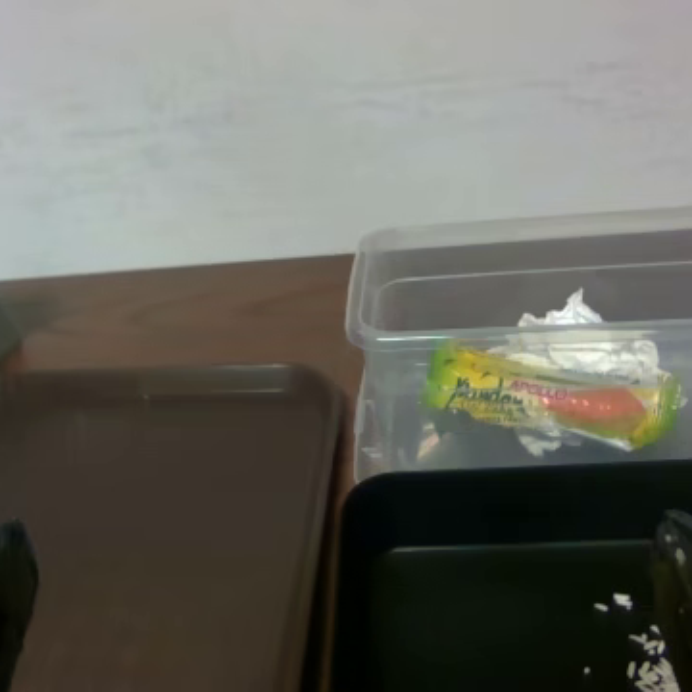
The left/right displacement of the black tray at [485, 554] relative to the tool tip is seventy-two millimetres to the right.
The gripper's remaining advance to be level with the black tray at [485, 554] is one hundred fifty millimetres.
